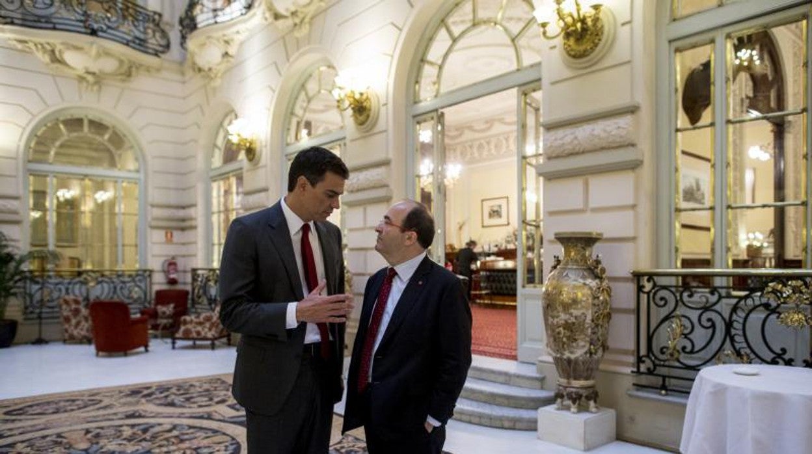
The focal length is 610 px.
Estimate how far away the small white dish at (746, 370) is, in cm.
283.4
